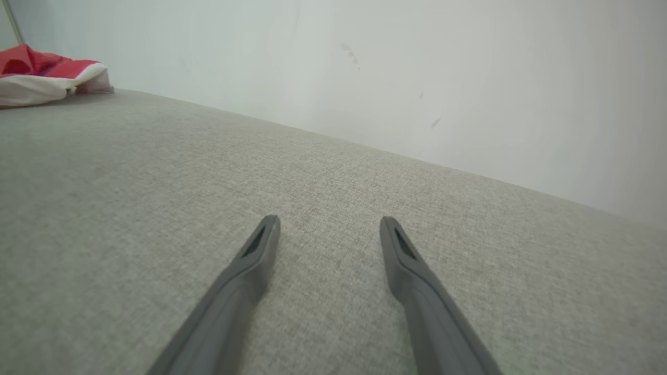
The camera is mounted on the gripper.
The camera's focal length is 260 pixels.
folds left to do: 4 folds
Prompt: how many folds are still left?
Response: there are 4 folds left to do.

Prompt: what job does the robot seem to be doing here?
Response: it's hard to say for sure, but it may be about to handle the crumpled fabric off to the left.

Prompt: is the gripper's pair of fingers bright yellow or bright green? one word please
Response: neither

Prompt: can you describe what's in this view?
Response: two grey gripper fingers reach over a plain grey surface with a fabric-like texture. a pale wall with a few dark marks runs along the back. a crumpled red and white cloth sits off to the left.

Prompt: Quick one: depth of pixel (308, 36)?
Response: Roughly 16.0 inches

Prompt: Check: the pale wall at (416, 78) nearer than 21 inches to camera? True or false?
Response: True

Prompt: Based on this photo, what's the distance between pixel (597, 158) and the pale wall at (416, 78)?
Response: Roughly 10.2 inches

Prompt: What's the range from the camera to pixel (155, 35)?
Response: Roughly 21.6 inches

